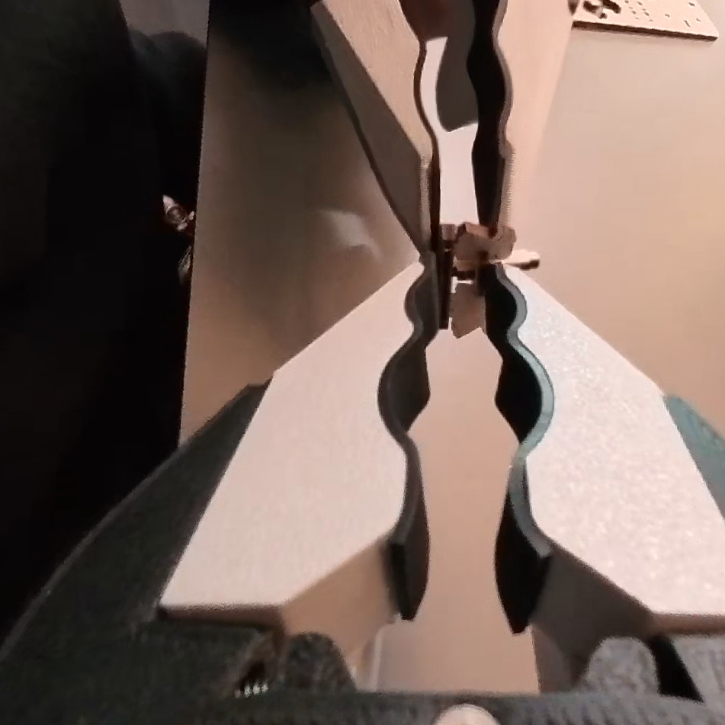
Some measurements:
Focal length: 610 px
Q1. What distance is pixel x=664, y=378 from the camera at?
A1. 8.9 inches

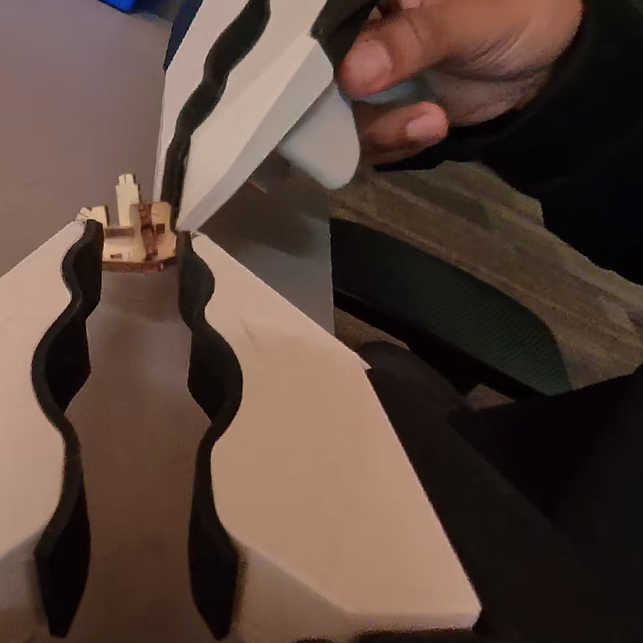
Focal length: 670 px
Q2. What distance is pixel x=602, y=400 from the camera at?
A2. 12.2 inches

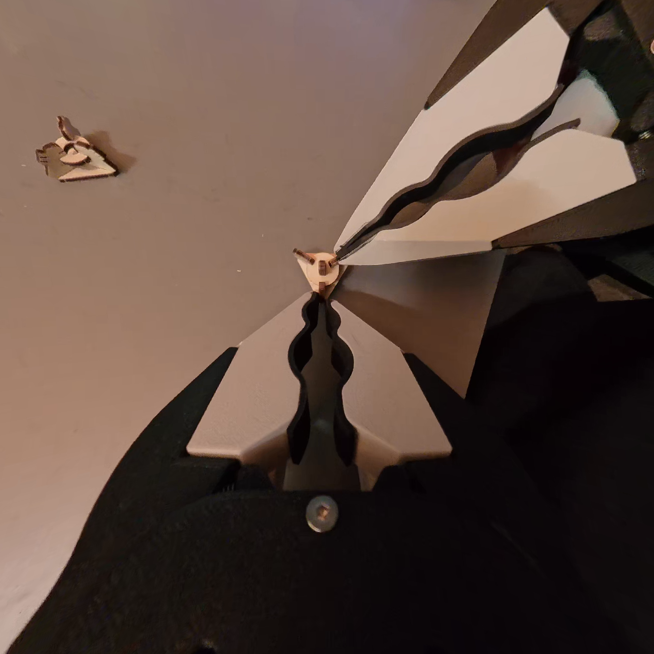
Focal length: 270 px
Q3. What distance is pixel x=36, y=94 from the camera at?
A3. 6.2 inches

